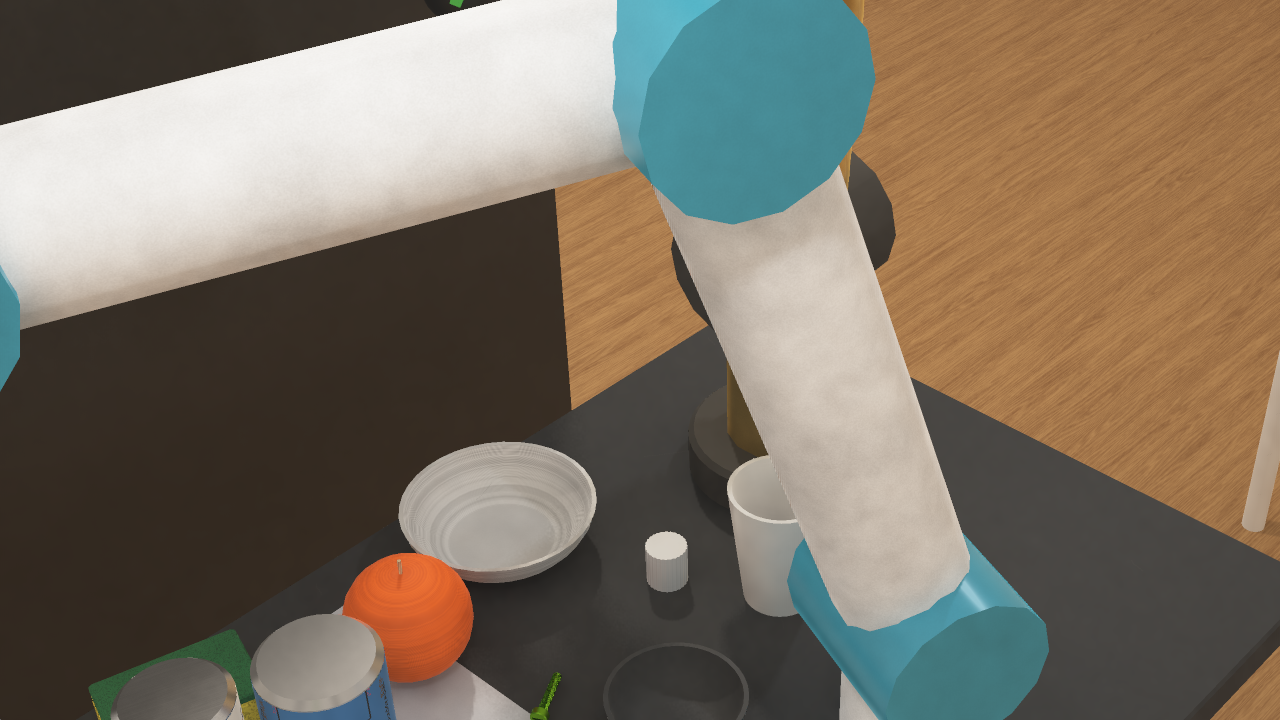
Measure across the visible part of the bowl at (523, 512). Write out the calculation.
True size ~ 13.3 cm
Opposite edges: (399, 512), (594, 512)
Size in the image = 594 - 399 = 195 px
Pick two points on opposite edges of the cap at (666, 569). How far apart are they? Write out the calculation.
True size ~ 3.9 cm
Opposite edges: (666, 531), (666, 591)
Size in the image = 591 - 531 = 60 px
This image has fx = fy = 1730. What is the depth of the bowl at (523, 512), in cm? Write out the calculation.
Depth = focal length * true size / size in the image = 1730 * 13.3 / 195 = 118.0 cm
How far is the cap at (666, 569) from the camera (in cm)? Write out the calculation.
Depth = focal length * true size / size in the image = 1730 * 3.9 / 60 = 112.5 cm
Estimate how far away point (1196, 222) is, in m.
2.81
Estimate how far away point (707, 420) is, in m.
1.24
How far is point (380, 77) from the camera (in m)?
0.58
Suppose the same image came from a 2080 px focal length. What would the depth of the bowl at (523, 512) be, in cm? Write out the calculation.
Depth = focal length * true size / size in the image = 2080 * 13.3 / 195 = 141.9 cm
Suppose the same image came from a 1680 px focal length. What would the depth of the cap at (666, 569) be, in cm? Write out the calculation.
Depth = focal length * true size / size in the image = 1680 * 3.9 / 60 = 109.2 cm
